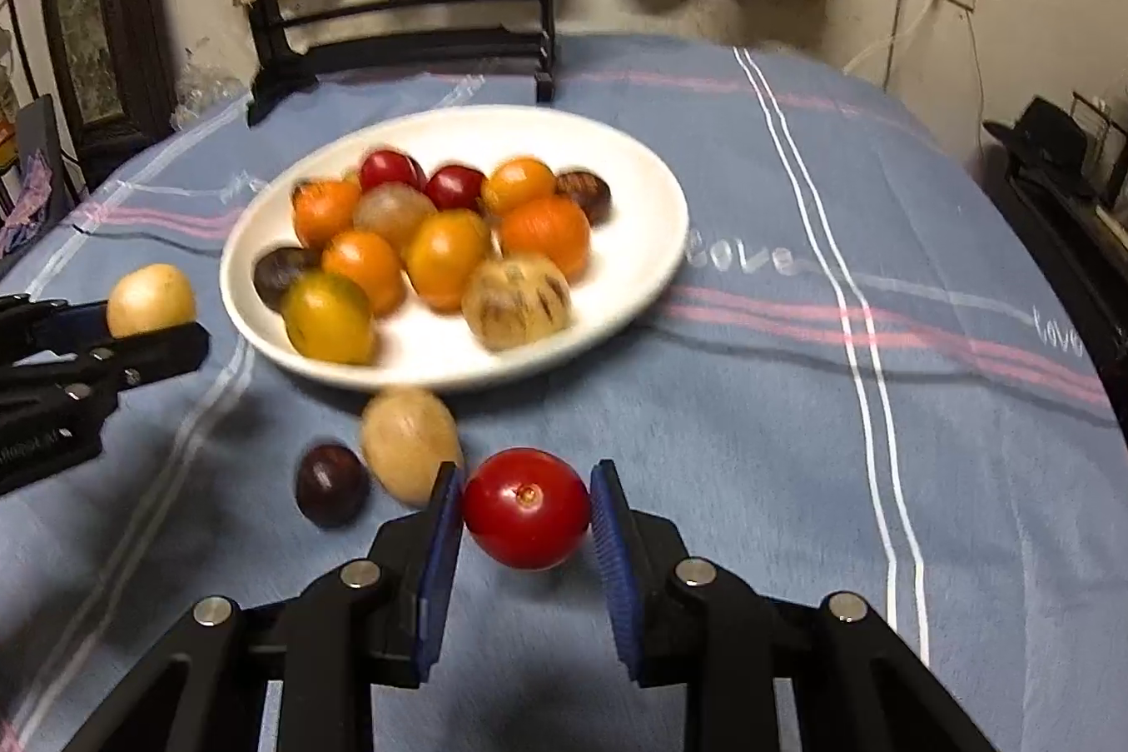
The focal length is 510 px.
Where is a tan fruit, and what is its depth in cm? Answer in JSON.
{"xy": [410, 443], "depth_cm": 16.5}
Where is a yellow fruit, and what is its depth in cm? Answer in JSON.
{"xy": [151, 300], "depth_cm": 14.5}
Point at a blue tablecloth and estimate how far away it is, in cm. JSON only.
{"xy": [787, 470], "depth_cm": 17.9}
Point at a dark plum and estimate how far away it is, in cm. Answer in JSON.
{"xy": [331, 483], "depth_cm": 16.5}
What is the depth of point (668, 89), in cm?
44.0
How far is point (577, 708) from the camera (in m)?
0.128
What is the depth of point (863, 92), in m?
0.461
